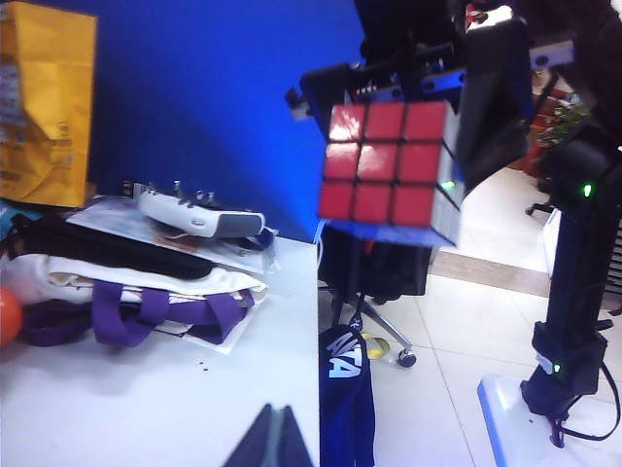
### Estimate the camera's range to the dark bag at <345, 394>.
About 1.067 metres from the camera.

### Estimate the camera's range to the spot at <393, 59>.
About 0.269 metres from the camera.

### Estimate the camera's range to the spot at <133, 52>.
About 0.708 metres from the camera.

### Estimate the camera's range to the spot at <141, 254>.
About 0.607 metres from the camera.

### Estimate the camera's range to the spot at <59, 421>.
About 0.449 metres from the camera.

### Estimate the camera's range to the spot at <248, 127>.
About 0.770 metres from the camera.

